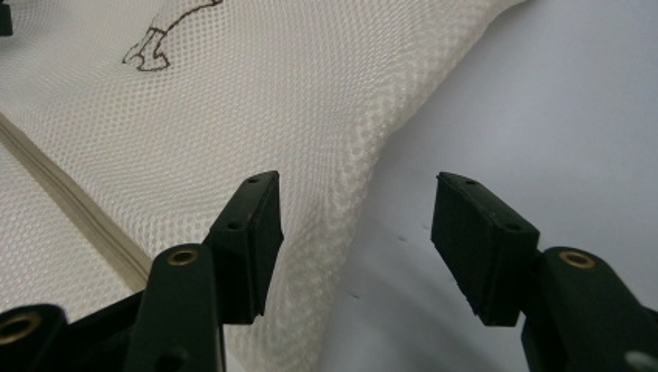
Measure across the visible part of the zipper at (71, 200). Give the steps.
Actual size ≈ 1.5 cm
Edge pixels: (62, 209), (83, 190)
Size in the image = √((83 − 62)² + (209 − 190)²) = 28 px
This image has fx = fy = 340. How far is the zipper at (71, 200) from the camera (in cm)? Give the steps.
Depth = focal length × actual size / size in the image = 340 × 1.5 / 28 = 18.2 cm
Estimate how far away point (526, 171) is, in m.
0.133
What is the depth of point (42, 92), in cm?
24.4
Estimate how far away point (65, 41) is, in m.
0.274
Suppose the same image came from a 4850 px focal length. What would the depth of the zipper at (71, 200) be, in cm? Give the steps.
Depth = focal length × actual size / size in the image = 4850 × 1.5 / 28 = 259.8 cm
